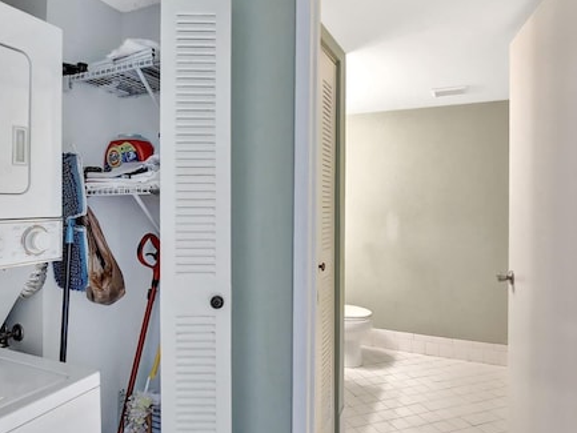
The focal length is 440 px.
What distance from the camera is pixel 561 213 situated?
1619 mm

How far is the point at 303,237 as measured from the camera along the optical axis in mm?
1614

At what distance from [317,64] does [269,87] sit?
19 centimetres

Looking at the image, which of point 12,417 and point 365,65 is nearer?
point 12,417

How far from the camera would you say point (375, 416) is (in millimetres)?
2904

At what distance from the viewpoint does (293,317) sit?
1618 millimetres

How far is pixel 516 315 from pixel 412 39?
1.58 m

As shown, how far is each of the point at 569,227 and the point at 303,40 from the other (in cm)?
111

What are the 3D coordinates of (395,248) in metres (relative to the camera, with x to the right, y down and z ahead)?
(1.03, 0.32, 4.39)

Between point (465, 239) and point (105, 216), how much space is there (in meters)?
3.32

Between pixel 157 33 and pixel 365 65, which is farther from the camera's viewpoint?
pixel 365 65

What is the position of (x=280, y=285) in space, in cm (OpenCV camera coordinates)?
(-3, 26, 165)

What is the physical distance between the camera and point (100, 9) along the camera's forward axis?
6.18 ft

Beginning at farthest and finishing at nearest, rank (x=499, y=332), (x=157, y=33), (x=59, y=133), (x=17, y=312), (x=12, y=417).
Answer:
(x=499, y=332), (x=157, y=33), (x=17, y=312), (x=59, y=133), (x=12, y=417)

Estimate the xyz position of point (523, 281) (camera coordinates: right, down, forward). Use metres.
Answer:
(1.02, 0.29, 2.01)

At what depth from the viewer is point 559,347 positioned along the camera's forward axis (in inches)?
64.6

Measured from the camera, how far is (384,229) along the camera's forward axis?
14.5 ft

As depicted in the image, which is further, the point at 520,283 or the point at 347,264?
the point at 347,264

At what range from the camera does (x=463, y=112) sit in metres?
4.18

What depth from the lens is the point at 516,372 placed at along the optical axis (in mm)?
2143

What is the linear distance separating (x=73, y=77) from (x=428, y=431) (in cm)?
274

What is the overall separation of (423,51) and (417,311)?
97.5 inches

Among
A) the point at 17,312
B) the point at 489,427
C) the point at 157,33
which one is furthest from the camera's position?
the point at 489,427
